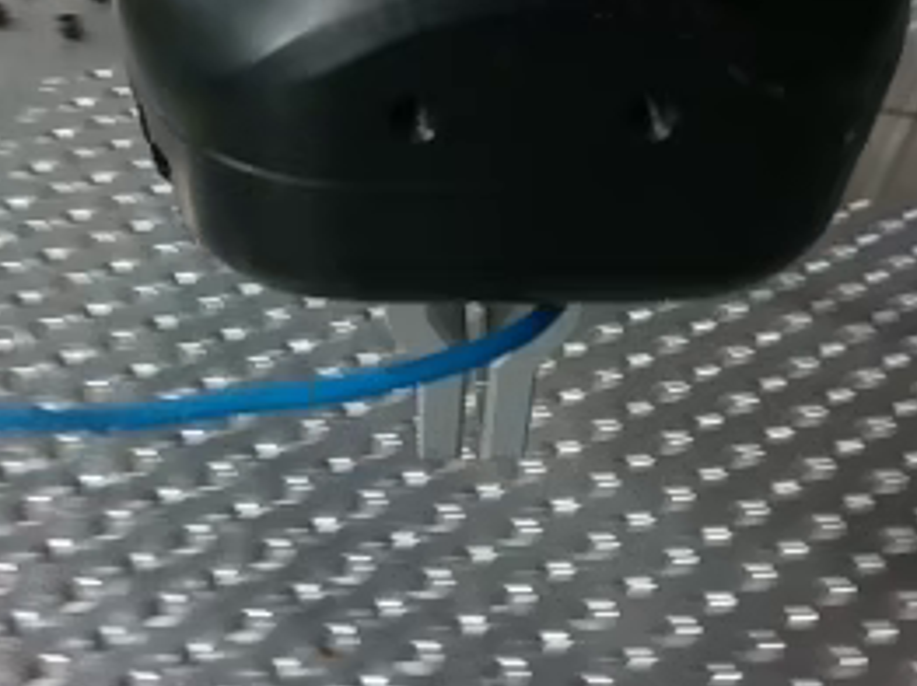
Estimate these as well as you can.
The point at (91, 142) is 0.0 cm above the table.
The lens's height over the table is 22.1 cm.
